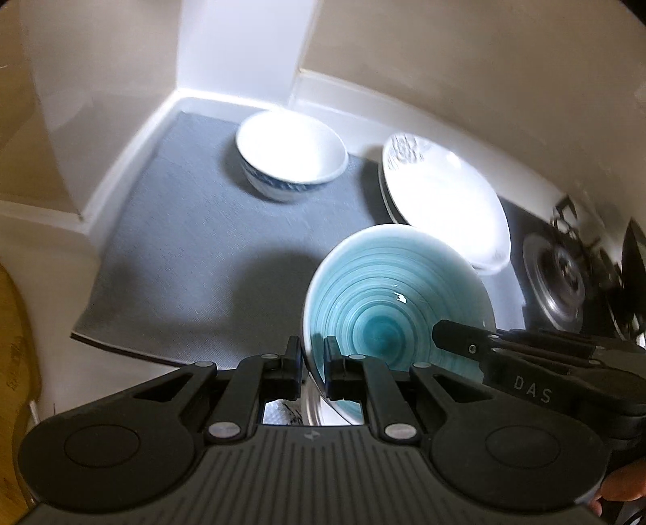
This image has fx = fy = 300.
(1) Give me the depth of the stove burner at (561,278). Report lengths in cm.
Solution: around 39.3 centimetres
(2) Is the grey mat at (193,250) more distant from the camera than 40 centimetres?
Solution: no
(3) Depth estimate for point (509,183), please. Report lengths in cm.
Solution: around 56.0 centimetres
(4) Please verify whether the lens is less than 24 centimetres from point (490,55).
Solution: no
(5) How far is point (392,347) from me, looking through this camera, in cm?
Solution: around 20.4 centimetres
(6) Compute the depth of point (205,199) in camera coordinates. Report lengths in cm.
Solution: around 30.8 centimetres
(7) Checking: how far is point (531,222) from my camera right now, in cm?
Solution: around 51.3 centimetres
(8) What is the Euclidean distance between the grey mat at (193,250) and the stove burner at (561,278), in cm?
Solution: around 53.9 centimetres
